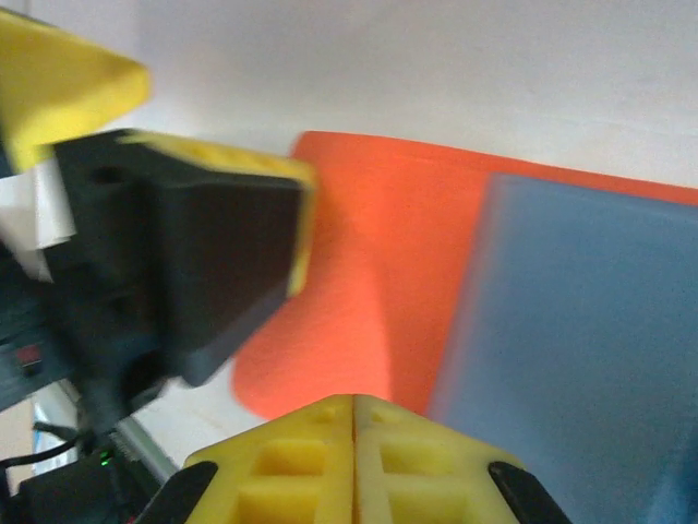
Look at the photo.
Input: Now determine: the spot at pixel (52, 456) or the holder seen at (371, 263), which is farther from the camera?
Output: spot at pixel (52, 456)
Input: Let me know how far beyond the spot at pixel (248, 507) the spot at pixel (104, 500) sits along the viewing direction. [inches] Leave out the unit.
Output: 9.7
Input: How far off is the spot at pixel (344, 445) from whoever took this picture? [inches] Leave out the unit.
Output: 2.7
